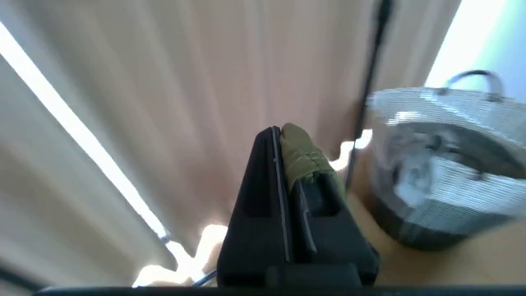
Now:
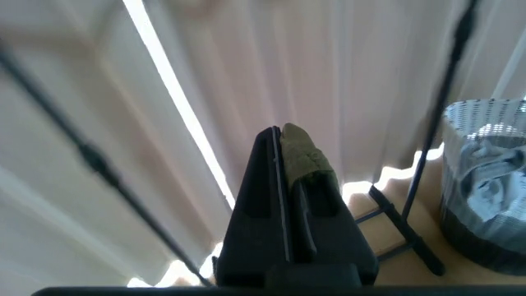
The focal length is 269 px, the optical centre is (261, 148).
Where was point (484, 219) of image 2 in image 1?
[410, 204]
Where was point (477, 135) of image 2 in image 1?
[400, 122]
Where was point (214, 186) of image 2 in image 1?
[124, 204]
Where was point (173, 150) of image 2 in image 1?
[55, 167]
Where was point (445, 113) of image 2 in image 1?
[372, 103]
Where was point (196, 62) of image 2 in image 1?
[67, 46]
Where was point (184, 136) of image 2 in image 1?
[66, 147]
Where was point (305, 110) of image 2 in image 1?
[227, 106]
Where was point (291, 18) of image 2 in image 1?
out of view
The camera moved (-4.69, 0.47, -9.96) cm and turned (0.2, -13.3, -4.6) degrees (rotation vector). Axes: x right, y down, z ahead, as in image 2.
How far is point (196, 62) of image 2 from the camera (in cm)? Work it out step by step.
Match in image 1: (67, 46)
Lens distortion: small
Corrected for the turn = (67, 46) rotated by (-0.2, 13.3, 4.6) degrees = (157, 48)
Parallax in x = 157 − 196 = -39 px
Pixels from centre = 157 − 261 = -104 px
Depth = (focal length × move right − pixels from centre × move ahead) ÷ parallax = (269 × (-4.69) − (-104) × (-9.96)) ÷ (-39) = (-1261.61 − 1035.84) ÷ (-39) = -2297.45 ÷ (-39) = 58.9 cm
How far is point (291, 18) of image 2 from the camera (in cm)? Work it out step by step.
Match in image 1: out of view, so can't triangulate
Depth ≈ 61.7 cm
